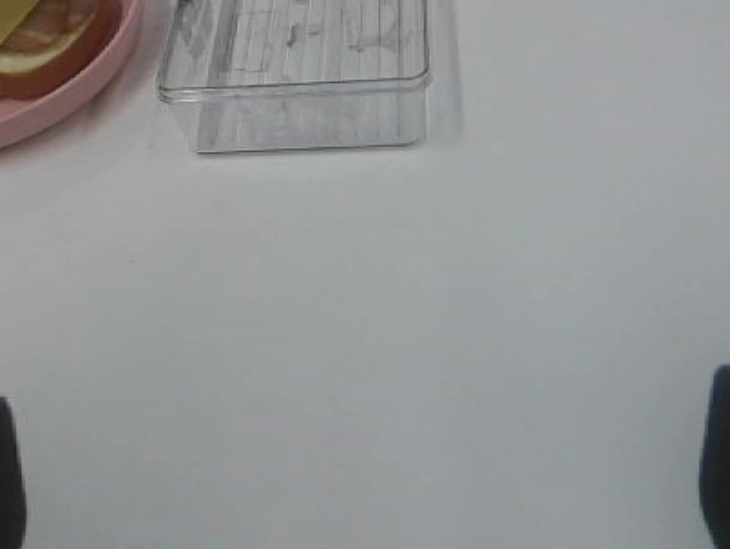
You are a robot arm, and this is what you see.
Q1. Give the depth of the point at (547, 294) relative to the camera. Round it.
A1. 40 cm

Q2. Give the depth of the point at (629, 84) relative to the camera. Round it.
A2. 47 cm

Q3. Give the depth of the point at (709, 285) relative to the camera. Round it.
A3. 39 cm

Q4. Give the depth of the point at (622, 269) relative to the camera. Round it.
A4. 40 cm

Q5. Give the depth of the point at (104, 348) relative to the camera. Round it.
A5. 40 cm

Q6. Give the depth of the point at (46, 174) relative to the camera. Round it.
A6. 46 cm

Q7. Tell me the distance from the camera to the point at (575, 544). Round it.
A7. 33 cm

